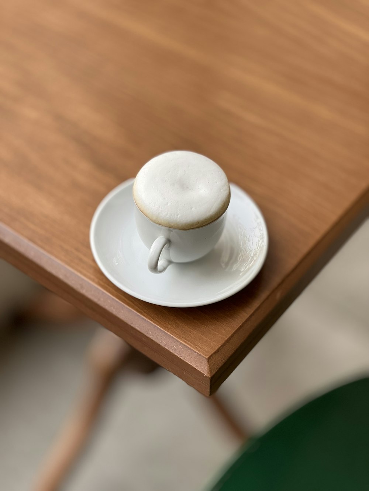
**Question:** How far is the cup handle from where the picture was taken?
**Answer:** around 48.0 cm

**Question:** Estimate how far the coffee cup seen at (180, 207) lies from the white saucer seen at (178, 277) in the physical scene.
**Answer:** around 6.6 cm

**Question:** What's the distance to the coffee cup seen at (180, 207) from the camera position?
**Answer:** around 47.0 cm

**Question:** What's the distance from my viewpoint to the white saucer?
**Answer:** around 51.6 cm

